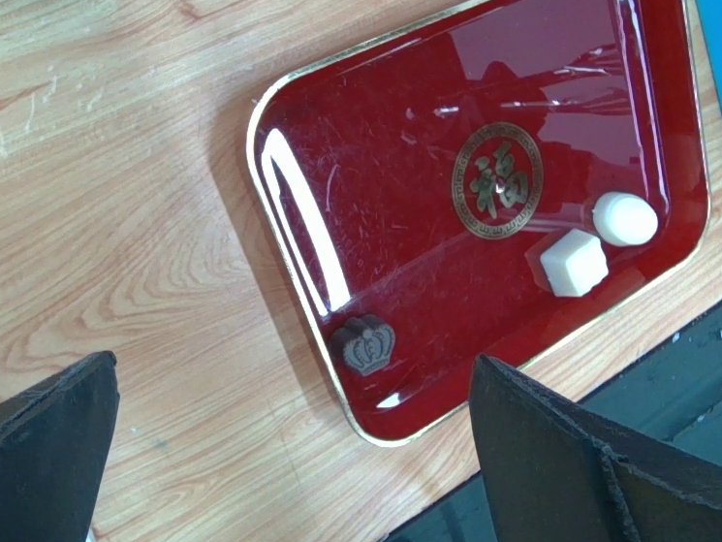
The white cube near (571, 261) — depth in cm? Number only.
Answer: 32.0
If I drew a straight line from point (701, 10) to the white cube near (571, 261), how long would it be in cm? Number only.
Answer: 16.4
Give the depth of point (676, 166) relative to the camera. [cm] Number only.
Answer: 35.9
